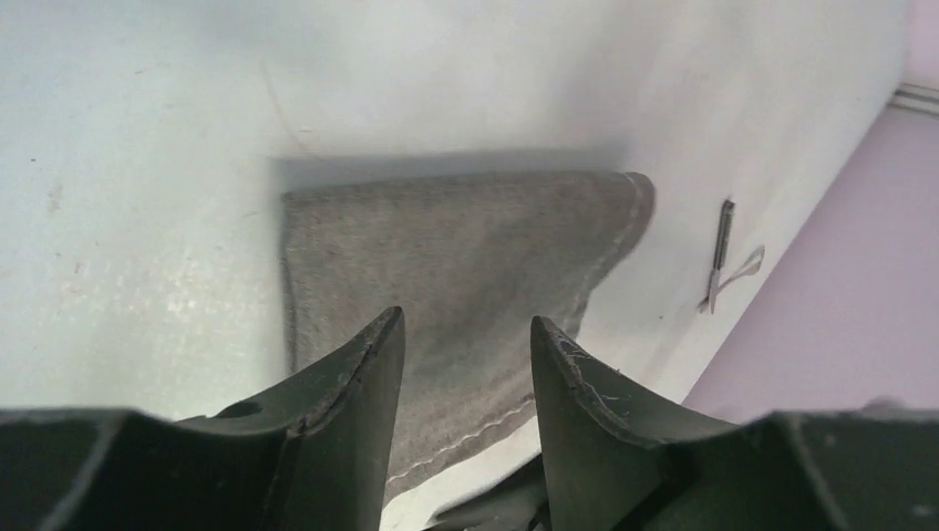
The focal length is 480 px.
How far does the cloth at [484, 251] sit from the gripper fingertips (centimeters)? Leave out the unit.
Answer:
13
